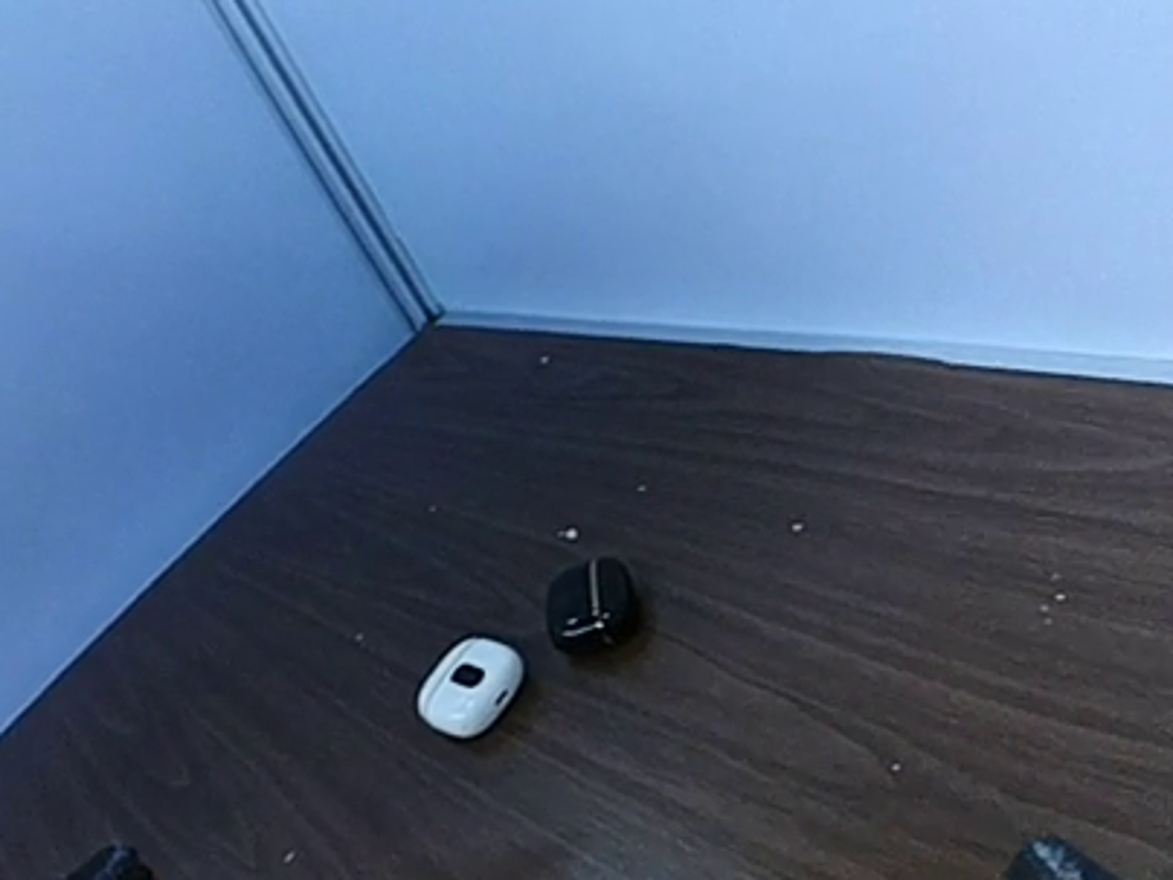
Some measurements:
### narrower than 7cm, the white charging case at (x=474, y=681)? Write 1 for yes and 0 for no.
1

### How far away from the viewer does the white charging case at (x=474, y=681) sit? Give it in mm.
460mm

